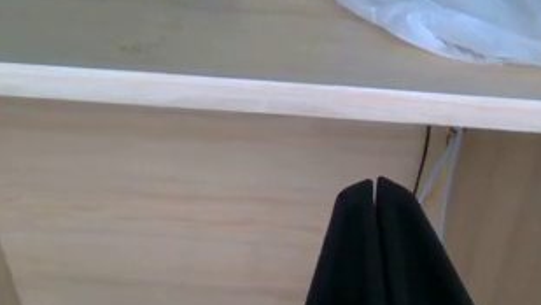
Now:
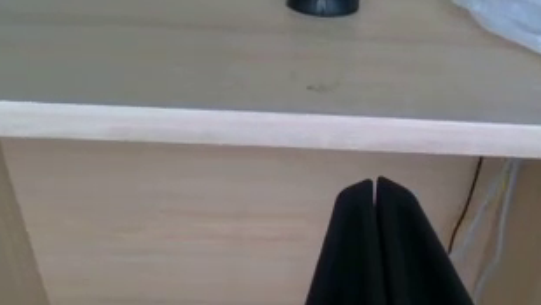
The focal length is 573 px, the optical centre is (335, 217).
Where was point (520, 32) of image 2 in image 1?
[363, 4]
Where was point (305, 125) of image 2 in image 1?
[103, 80]
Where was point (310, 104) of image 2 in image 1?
[115, 62]
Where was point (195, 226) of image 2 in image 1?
[150, 208]
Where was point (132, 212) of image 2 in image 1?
[88, 192]
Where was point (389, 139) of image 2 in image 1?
[184, 95]
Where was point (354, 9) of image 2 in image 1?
out of view
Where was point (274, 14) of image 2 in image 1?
out of view
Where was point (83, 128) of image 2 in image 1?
out of view
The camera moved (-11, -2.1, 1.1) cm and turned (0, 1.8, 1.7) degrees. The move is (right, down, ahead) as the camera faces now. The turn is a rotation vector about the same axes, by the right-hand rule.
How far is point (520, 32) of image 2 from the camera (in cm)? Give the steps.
In image 1: (363, 4)
Lens distortion: small
Corrected for the turn = (363, 4) rotated by (0, -1.8, -1.7) degrees = (339, 4)
Disparity in x = 339 − 520 = -181 px
Pixels from centre = 339 − 335 = 4 px
Depth = (focal length × move right − pixels from centre × move ahead) ÷ disparity = (573 × (-11) − 4 × 1.1) ÷ (-181) = (-6303 − 4.4) ÷ (-181) = -6307.4 ÷ (-181) = 34.8 cm
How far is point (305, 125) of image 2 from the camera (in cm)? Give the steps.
In image 1: (103, 80)
Lens distortion: small
Corrected for the turn = (103, 80) rotated by (0, -1.8, -1.7) degrees = (78, 85)
Disparity in x = 78 − 305 = -227 px
Pixels from centre = 78 − 335 = -257 px
Depth = (focal length × move right − pixels from centre × move ahead) ÷ disparity = (573 × (-11) − (-257) × 1.1) ÷ (-227) = (-6303 − (-282.7)) ÷ (-227) = -6020.3 ÷ (-227) = 26.5 cm
